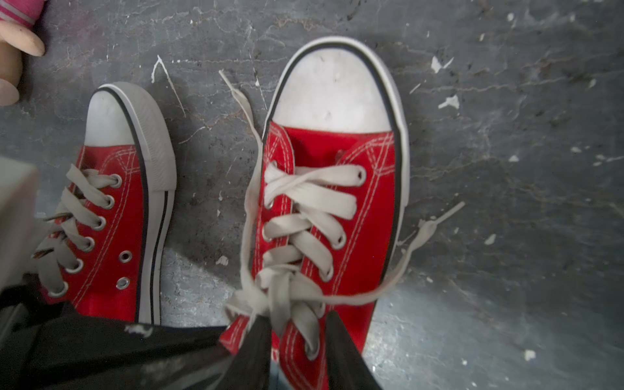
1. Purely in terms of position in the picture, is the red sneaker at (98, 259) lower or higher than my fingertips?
higher
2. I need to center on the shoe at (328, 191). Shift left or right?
right
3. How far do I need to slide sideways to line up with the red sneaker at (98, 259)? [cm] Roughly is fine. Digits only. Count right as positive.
-15
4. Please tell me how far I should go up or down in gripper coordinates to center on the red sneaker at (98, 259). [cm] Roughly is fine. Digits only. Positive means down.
2
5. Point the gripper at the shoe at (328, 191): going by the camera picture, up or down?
up
